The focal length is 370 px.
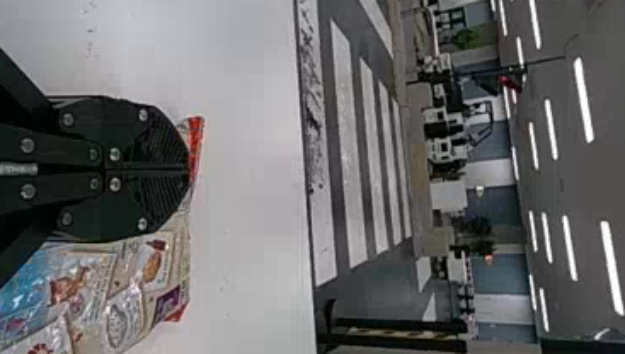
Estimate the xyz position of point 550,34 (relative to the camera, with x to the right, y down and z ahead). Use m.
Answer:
(4.356, -2.609, 6.748)

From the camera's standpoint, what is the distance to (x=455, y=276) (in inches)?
362.53

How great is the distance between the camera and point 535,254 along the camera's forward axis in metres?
11.678

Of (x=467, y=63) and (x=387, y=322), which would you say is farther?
(x=467, y=63)

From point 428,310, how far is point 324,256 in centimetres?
519.8

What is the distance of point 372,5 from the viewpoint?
529.4cm

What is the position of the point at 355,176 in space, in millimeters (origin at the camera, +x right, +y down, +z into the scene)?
(403, -11, 3566)

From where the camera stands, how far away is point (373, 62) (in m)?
4.953

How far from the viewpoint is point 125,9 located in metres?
0.316

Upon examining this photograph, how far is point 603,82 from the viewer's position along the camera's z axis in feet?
15.562

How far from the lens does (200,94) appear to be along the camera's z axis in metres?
0.397

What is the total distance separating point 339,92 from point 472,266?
44.052 feet

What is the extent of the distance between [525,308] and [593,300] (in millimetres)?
8325

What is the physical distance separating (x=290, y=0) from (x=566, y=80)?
7274 mm

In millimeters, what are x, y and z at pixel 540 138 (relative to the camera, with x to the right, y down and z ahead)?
(5407, -916, 8834)

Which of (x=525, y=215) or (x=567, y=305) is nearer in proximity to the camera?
(x=567, y=305)

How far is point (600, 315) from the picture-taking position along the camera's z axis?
606.8cm

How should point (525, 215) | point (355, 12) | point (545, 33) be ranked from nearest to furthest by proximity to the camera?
1. point (355, 12)
2. point (545, 33)
3. point (525, 215)

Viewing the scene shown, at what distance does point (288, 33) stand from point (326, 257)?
2.237 metres

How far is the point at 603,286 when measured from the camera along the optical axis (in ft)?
18.833

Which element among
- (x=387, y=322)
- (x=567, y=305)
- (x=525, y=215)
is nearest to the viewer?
(x=387, y=322)

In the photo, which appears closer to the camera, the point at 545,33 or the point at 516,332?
the point at 545,33

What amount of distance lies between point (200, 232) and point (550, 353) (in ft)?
4.640
